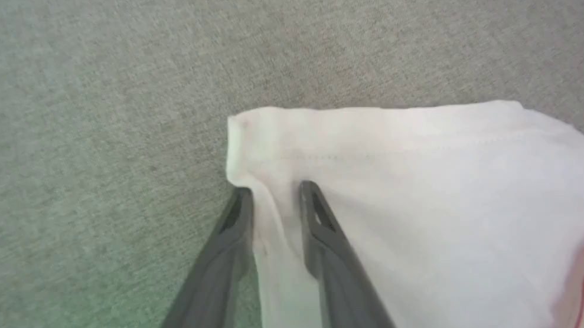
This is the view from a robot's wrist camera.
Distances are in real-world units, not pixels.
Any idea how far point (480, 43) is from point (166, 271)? 0.172 metres
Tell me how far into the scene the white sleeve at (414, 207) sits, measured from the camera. 0.115 metres
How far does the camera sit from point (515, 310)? 0.112 metres
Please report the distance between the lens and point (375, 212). 0.111 metres
